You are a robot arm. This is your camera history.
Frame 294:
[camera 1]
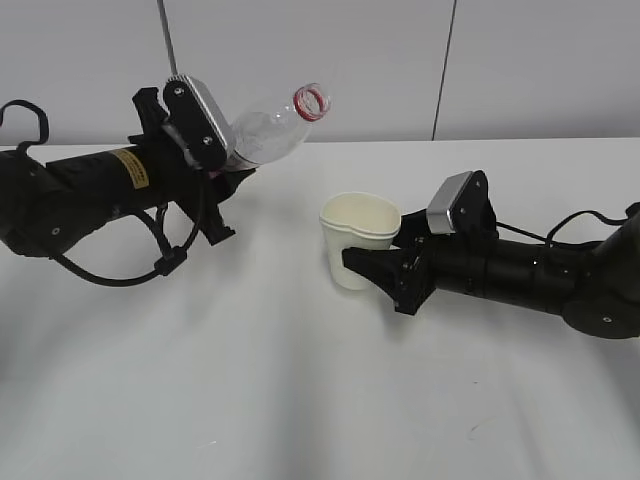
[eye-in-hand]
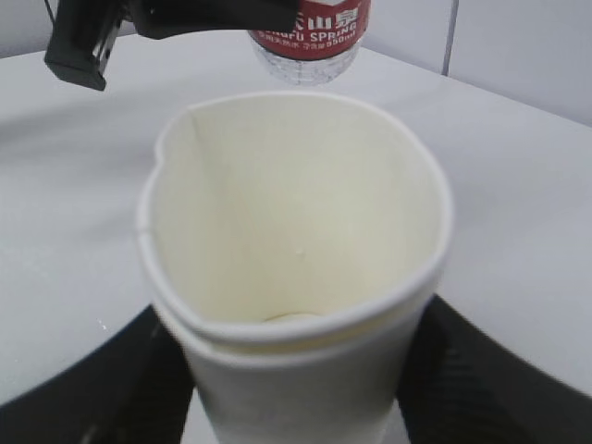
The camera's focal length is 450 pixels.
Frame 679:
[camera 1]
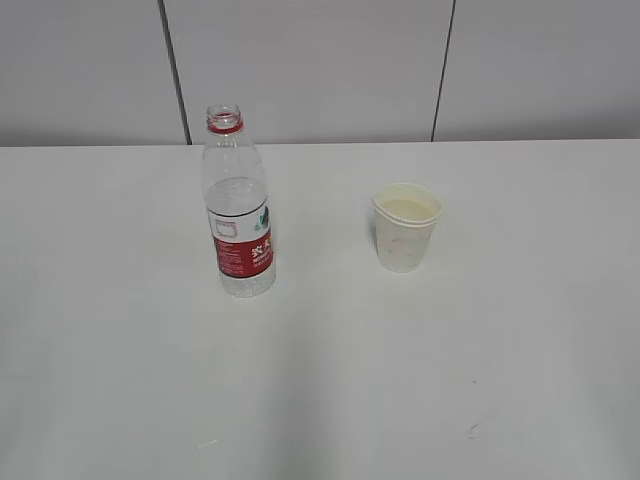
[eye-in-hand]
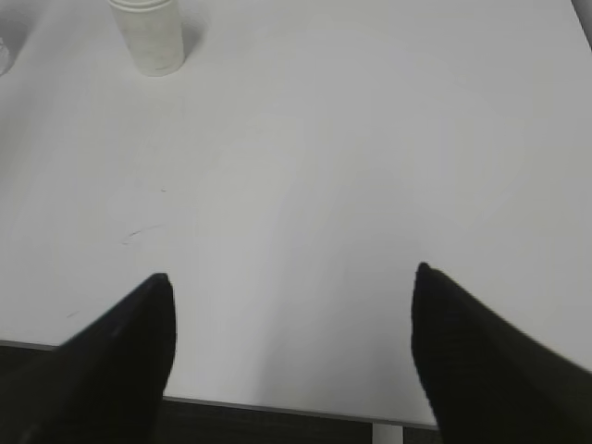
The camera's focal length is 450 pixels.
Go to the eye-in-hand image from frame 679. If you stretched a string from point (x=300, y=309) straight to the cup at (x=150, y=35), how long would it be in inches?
12.0 inches
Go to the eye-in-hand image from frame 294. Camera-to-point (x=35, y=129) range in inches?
16.0 inches
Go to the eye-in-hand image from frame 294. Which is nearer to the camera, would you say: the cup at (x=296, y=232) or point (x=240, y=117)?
point (x=240, y=117)
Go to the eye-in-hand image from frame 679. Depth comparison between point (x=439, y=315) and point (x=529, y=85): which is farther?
point (x=529, y=85)
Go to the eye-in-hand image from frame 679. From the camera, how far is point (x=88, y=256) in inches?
14.5 inches
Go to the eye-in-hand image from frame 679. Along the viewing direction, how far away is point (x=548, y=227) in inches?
15.6 inches
